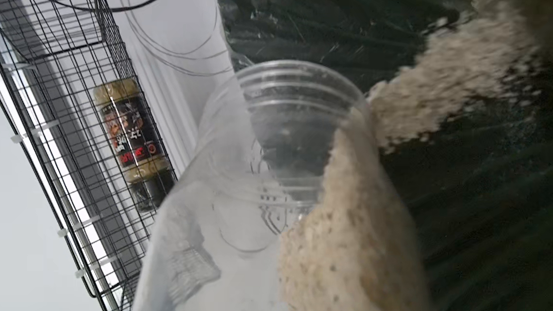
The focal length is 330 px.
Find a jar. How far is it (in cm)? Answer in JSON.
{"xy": [119, 98], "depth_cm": 25.9}
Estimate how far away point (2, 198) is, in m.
0.37
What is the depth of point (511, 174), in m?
0.15
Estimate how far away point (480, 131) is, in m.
0.16
